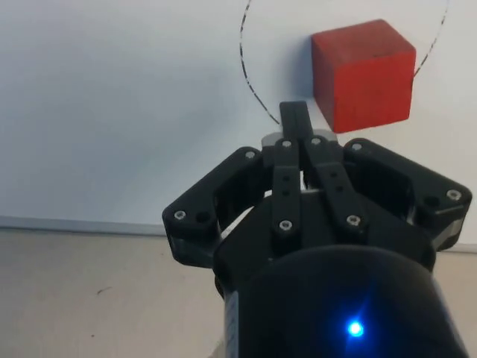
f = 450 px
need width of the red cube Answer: The true width of the red cube is 6.7 centimetres.
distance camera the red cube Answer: In this image, the depth of the red cube is roughly 26.8 centimetres.
